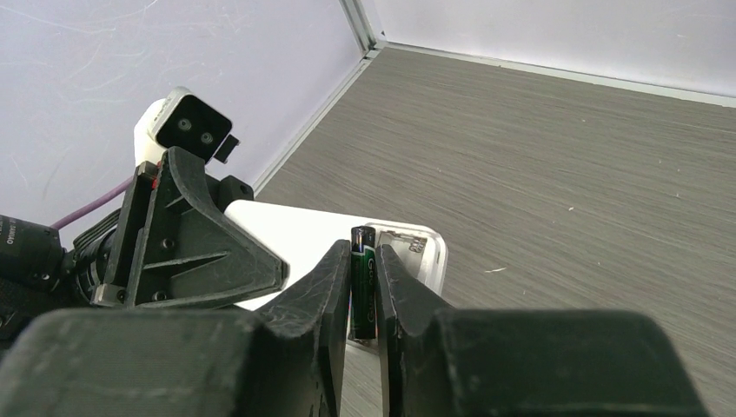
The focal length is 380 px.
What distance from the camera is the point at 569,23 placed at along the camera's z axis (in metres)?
0.543

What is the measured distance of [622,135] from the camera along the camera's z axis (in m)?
0.492

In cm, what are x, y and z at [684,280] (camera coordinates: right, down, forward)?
(32.8, 7.4, 38.3)

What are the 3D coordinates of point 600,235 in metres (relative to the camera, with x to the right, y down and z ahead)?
(0.273, 0.032, 0.436)

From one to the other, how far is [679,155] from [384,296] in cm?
52.8

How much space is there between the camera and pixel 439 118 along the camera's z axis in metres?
0.624

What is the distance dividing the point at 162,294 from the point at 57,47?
0.469m

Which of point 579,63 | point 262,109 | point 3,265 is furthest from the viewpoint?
point 262,109

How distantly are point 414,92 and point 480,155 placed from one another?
197 mm

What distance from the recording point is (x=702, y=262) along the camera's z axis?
385mm

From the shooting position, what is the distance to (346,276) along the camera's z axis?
11.6cm

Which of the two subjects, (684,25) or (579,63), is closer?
(684,25)

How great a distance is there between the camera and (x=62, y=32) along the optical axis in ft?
1.532

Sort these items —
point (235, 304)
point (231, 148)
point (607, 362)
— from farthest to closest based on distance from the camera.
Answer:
1. point (231, 148)
2. point (235, 304)
3. point (607, 362)

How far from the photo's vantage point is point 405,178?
583 millimetres

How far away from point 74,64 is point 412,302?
23.54 inches

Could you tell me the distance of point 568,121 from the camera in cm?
53.4

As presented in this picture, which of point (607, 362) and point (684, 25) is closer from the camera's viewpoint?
point (607, 362)

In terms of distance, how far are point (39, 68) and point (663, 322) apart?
0.765 m

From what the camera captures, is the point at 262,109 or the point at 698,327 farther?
the point at 262,109

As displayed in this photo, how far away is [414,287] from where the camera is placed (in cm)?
9.6

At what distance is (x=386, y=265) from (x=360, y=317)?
26 millimetres

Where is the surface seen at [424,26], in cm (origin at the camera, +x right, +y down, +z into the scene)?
(10.8, -34.7, 71.3)
